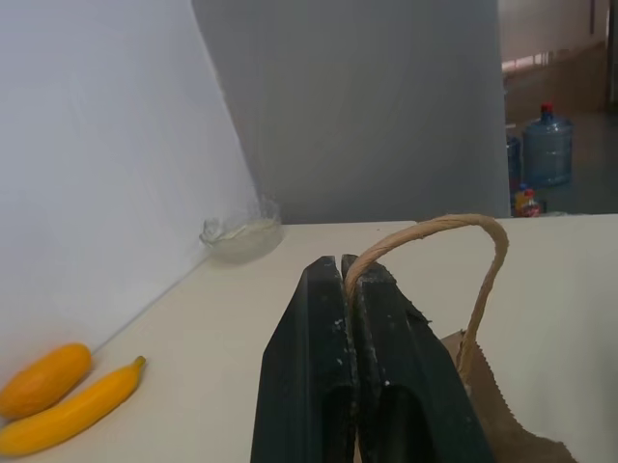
**Question:** does the camera sit more than 110 cm from the spot at pixel [70, 415]
[a] No
[b] Yes
**Answer:** a

**Question:** How much farther from the camera is the spot at pixel [33, 384] than the spot at pixel [400, 307]?
[a] 41.5 cm
[b] 63.0 cm
[c] 145.4 cm
[d] 95.7 cm
**Answer:** a

**Question:** Check whether the spot at pixel [87, 403] lies at a greater depth than the spot at pixel [193, 266].
[a] Yes
[b] No
**Answer:** b

**Question:** Estimate the camera's range to the spot at pixel [17, 407].
[a] 136.5 cm
[b] 47.6 cm
[c] 80.6 cm
[d] 28.1 cm
**Answer:** b

**Question:** Give the depth of the spot at pixel [384, 285] relative to the camera.
[a] 22.3 cm
[b] 13.0 cm
[c] 7.6 cm
[d] 4.4 cm
**Answer:** c

**Question:** dist the spot at pixel [384, 285] to the spot at pixel [400, 307]?
**Answer:** 0.7 cm

**Question:** Distance between the spot at pixel [17, 407] and the spot at pixel [70, 415] please
[a] 5.6 cm
[b] 9.7 cm
[c] 3.2 cm
[d] 1.9 cm
**Answer:** b

